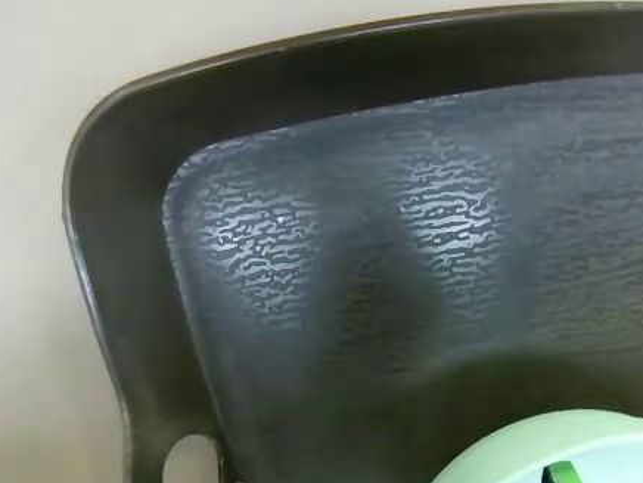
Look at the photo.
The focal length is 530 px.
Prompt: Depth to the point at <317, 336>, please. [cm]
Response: Roughly 15.1 centimeters from the viewpoint.

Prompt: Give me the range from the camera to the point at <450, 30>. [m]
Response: Roughly 0.135 meters.

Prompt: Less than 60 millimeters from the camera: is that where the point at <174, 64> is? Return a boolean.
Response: false

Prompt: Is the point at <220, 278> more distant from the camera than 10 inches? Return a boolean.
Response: false

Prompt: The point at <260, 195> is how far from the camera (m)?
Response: 0.142 meters or so.

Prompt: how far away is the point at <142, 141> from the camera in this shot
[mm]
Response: I'd estimate 134 millimeters.

